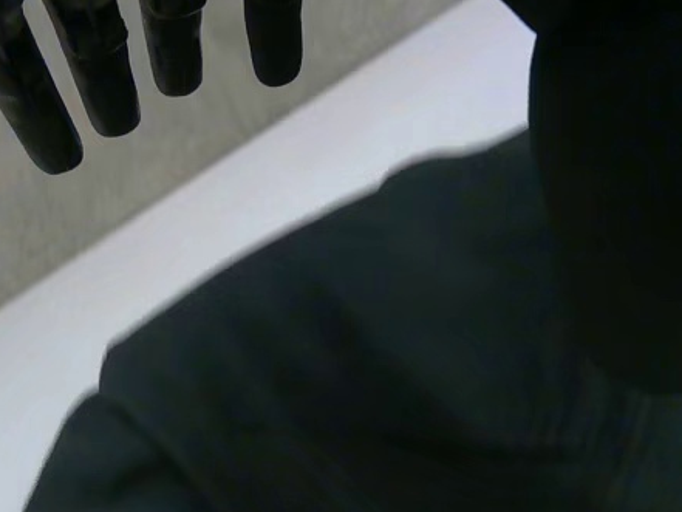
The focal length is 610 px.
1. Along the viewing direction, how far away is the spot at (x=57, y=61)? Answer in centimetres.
Seen from the camera, the spot at (x=57, y=61) lies at a depth of 57.2 centimeters.
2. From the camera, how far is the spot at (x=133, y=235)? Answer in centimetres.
The spot at (x=133, y=235) lies at roughly 61.2 centimeters from the camera.
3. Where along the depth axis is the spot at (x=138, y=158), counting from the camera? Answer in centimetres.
From the look of it, the spot at (x=138, y=158) is 64.0 centimeters from the camera.
